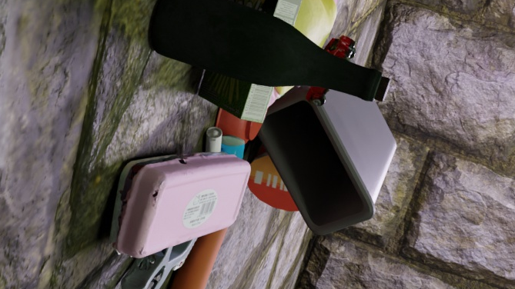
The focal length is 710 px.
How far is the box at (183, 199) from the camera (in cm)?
63.4
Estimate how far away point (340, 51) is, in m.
0.803
